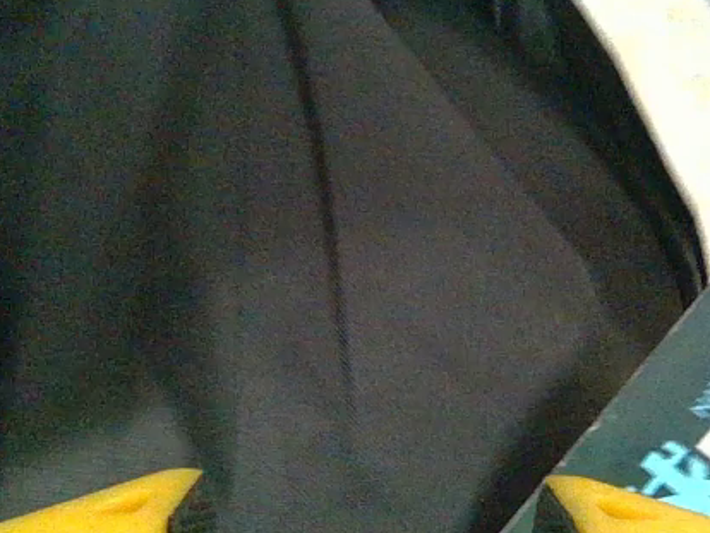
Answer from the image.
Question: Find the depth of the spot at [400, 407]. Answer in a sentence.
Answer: Relative to the camera, the spot at [400, 407] sits at a depth of 192 mm.

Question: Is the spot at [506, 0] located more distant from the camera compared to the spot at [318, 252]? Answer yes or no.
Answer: Yes.

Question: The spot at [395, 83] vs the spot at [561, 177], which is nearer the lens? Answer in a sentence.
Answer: Of the spot at [395, 83] and the spot at [561, 177], nearest the camera position is the spot at [395, 83].

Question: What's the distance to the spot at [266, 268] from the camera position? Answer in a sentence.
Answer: The camera is separated from the spot at [266, 268] by 187 mm.

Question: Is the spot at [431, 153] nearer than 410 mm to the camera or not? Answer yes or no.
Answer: Yes.

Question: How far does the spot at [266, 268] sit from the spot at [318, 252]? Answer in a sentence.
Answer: The straight-line distance between the spot at [318, 252] and the spot at [266, 268] is 16 mm.

